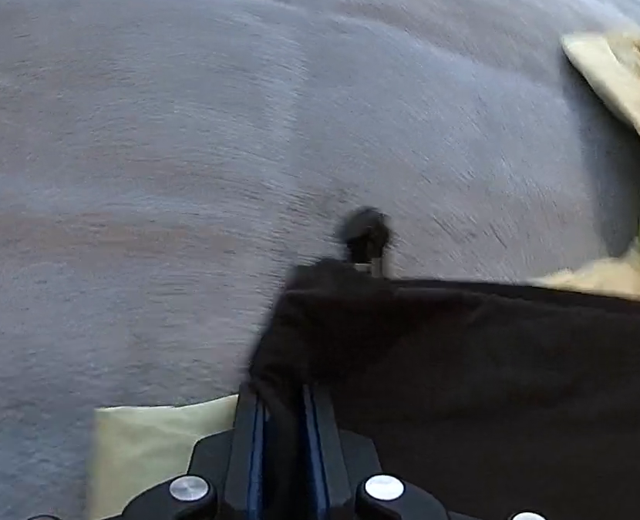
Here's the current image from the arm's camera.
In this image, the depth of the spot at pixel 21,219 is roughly 113 mm.
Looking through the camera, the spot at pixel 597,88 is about 226 mm away.
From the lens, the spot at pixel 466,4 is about 270 mm away.
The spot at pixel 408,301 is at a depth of 115 mm.
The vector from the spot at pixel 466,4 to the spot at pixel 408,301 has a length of 249 mm.
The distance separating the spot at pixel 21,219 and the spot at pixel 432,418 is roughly 123 mm.
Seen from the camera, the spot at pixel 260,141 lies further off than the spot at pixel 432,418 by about 40 mm.
